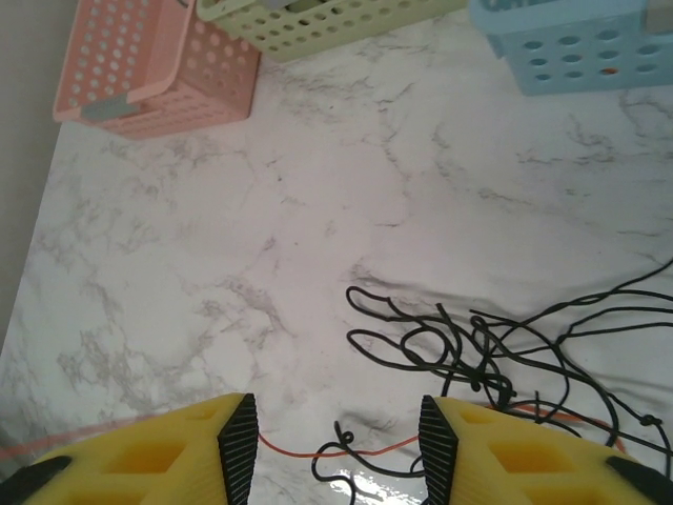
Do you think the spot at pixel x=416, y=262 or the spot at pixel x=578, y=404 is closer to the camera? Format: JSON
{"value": "spot at pixel x=578, y=404"}
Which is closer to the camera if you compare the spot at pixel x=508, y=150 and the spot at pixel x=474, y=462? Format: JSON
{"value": "spot at pixel x=474, y=462"}
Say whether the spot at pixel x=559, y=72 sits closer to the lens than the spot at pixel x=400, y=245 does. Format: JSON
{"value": true}
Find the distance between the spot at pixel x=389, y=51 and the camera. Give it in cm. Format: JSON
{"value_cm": 30.4}
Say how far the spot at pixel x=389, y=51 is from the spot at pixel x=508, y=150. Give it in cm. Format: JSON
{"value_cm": 12.4}
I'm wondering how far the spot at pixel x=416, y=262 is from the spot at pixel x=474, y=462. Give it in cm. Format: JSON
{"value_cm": 20.1}
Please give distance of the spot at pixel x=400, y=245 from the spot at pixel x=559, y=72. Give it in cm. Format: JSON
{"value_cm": 12.8}
